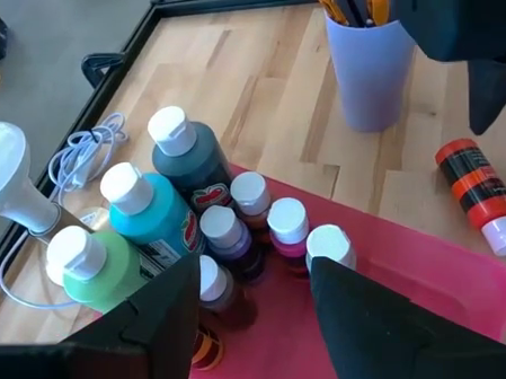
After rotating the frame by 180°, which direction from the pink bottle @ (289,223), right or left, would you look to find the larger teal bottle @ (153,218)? right
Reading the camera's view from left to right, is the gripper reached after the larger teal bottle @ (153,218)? yes
